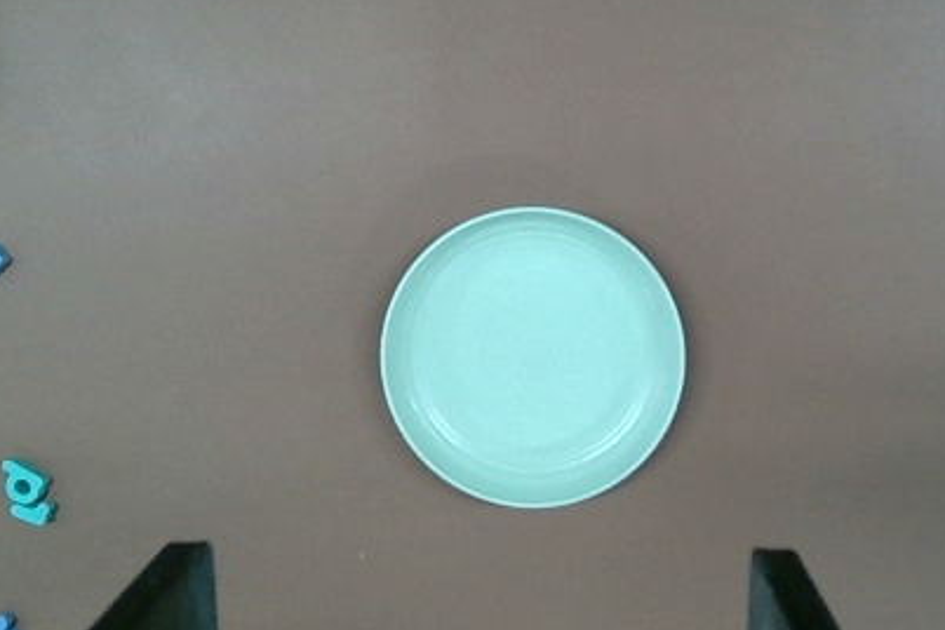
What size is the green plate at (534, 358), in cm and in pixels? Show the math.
Actual size ~ 20.0 cm
Opposite edges: (379, 358), (685, 358)
Size in pixels = 685 - 379 = 306 px
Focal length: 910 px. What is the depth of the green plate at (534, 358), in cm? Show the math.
Depth = focal length * actual size / size in pixels = 910 * 20.0 / 306 = 59.5 cm
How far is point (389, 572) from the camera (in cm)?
63.1
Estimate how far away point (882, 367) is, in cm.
61.1
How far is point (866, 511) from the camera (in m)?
0.618
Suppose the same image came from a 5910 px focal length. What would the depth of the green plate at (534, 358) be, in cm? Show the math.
Depth = focal length * actual size / size in pixels = 5910 * 20.0 / 306 = 386.3 cm
